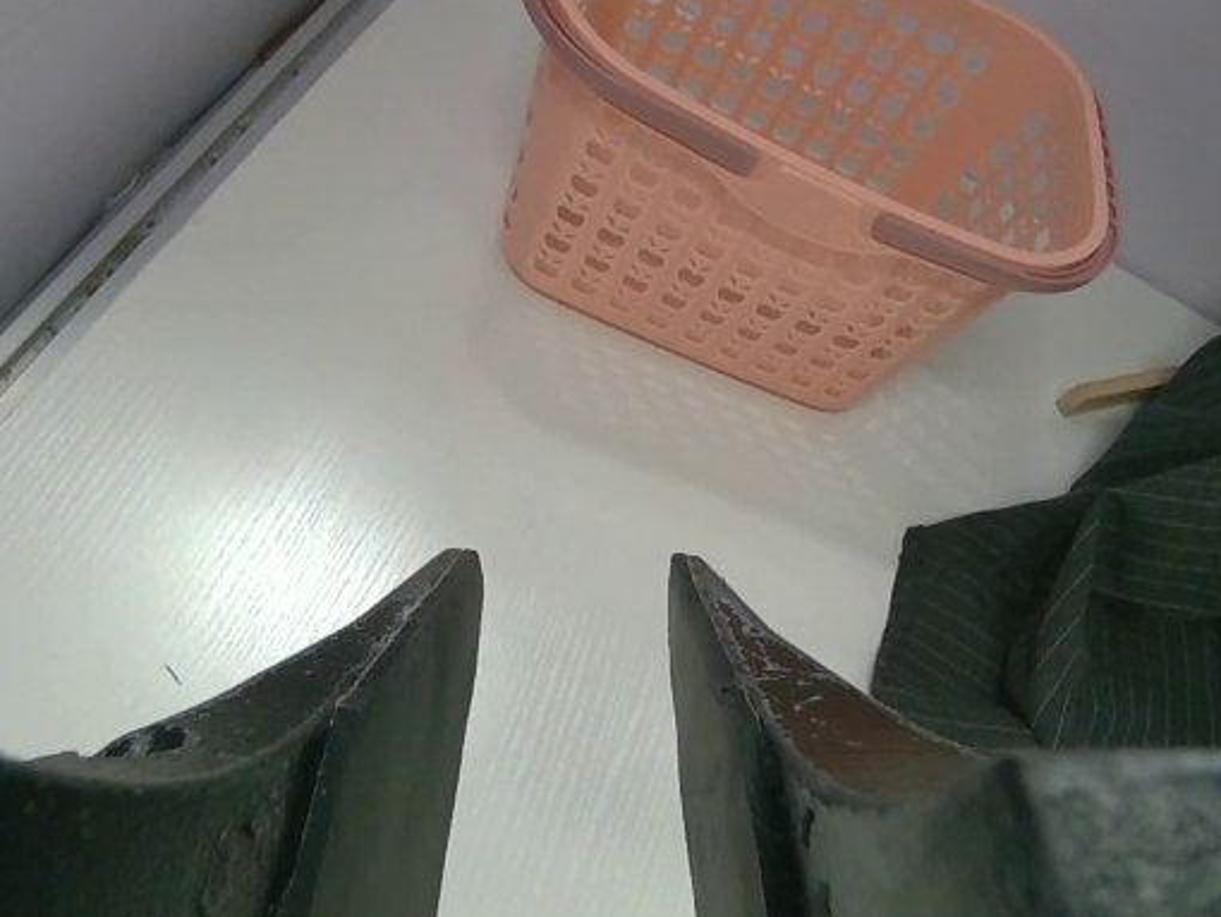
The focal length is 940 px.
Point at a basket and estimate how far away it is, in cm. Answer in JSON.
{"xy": [736, 286], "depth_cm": 46.1}
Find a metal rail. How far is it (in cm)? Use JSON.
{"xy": [108, 274], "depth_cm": 45.0}
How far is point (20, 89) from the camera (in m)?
0.380
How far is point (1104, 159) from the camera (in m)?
0.453
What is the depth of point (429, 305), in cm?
49.7
